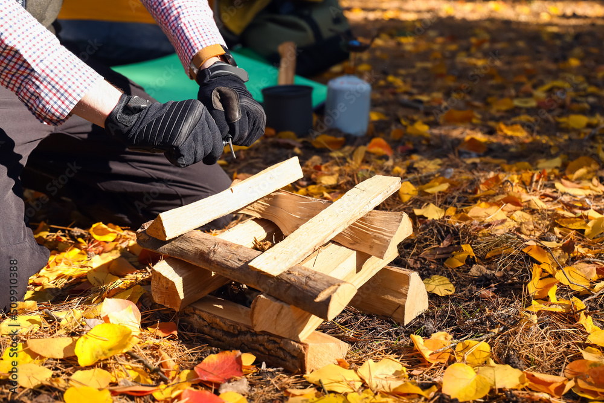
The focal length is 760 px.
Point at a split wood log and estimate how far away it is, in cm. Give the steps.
Position in the image: (238, 270)
Edge pixels: (138, 231), (346, 303)
Apparent span = √((346 - 138)² + (303 - 231)²) = 220 px
Real span ≈ 27.0 cm
Distance = focal length · real span / apparent span = 760 · 27.0 / 220 = 93.3 cm
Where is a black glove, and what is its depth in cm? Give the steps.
Position in the image: (167, 130)
Edge pixels: (109, 115), (221, 143)
Apparent span = √((221 - 109)² + (143 - 115)²) = 115 px
Real span ≈ 15.5 cm
Distance = focal length · real span / apparent span = 760 · 15.5 / 115 = 102.4 cm
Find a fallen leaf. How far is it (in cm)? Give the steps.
Position in the image: (335, 379)
Edge pixels: (304, 375), (362, 382)
Apparent span = √((362 - 304)² + (382 - 375)²) = 58 px
Real span ≈ 7.2 cm
Distance = focal length · real span / apparent span = 760 · 7.2 / 58 = 94.3 cm
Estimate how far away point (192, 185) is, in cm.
132.2
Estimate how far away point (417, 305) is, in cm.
105.9
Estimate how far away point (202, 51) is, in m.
1.173
